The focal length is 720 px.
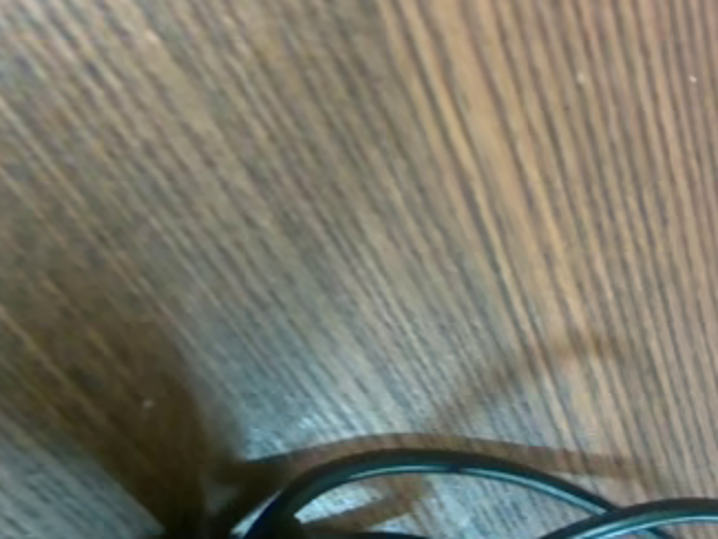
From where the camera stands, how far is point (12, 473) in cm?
8.2

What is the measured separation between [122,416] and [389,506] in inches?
1.87

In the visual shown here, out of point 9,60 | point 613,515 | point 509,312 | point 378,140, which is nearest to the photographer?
point 9,60

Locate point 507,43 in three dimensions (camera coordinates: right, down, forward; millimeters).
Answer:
(18, -29, 97)

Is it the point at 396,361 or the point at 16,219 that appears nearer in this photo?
the point at 16,219

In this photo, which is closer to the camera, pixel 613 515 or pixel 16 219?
pixel 16 219

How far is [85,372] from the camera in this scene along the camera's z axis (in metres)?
0.082

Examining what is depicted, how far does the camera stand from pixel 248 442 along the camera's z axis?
0.318ft

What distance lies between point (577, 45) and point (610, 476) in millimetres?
78

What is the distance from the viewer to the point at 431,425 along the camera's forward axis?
0.112 m

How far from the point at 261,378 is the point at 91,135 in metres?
0.039

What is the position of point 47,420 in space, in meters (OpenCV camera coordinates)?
(-0.038, 0.018, 0.082)

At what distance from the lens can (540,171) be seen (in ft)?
0.348

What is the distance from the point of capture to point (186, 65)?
78 mm

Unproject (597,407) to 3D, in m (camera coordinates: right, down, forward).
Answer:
(0.040, 0.024, 0.129)

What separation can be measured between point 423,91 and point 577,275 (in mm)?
41

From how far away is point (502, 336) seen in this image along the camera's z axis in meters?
0.113

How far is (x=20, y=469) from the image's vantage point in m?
0.082

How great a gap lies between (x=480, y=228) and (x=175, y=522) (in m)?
0.059

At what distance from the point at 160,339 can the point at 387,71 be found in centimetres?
4.3

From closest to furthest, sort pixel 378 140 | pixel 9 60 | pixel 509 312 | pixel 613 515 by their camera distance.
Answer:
pixel 9 60
pixel 378 140
pixel 509 312
pixel 613 515

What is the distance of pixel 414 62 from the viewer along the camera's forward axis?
0.299ft
